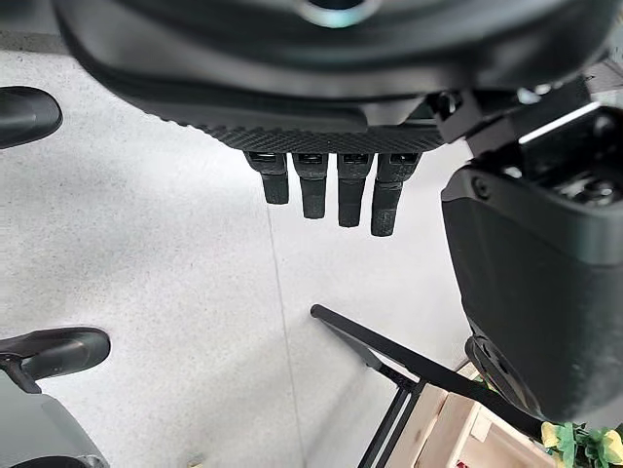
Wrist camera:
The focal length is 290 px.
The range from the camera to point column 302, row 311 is 26.0 inches.
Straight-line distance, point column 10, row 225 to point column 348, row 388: 29.4 inches.
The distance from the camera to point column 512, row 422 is 13.7 inches.
